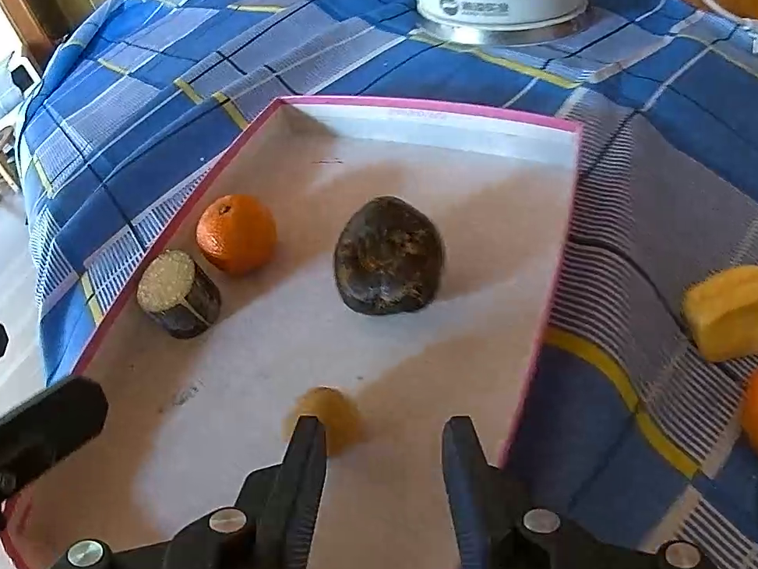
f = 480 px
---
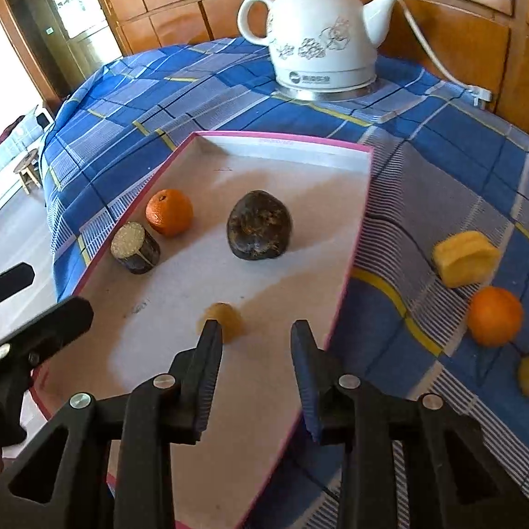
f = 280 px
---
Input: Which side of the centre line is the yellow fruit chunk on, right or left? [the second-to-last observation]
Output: Right
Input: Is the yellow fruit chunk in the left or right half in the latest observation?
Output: Right
